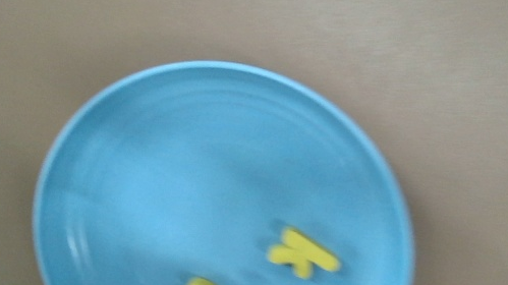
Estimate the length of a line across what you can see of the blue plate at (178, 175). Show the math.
True size ~ 19.2 cm
Opposite edges: (33, 217), (406, 212)
Apparent size = sqrt((406 - 33)**2 + (217 - 212)**2) = 373 px
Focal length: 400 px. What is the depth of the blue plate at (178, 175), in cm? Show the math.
Depth = focal length * true size / apparent size = 400 * 19.2 / 373 = 20.6 cm
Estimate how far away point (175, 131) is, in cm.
21.0
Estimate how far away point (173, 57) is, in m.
0.207
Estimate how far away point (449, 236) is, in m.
0.211
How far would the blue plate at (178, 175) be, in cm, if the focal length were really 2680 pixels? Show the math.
Depth = focal length * true size / apparent size = 2680 * 19.2 / 373 = 138.0 cm
